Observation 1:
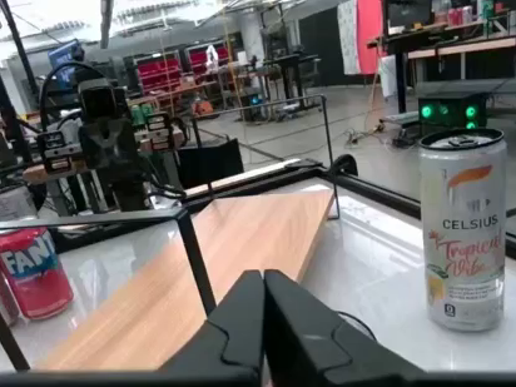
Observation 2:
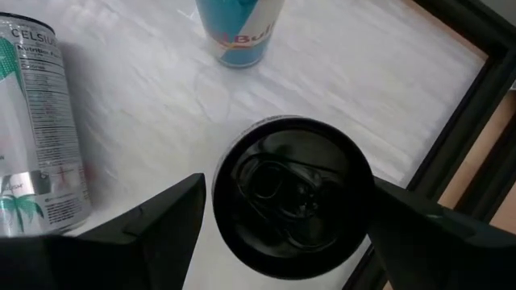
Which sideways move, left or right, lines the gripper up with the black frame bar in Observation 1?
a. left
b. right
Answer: a
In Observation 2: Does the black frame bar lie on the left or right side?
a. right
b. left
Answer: a
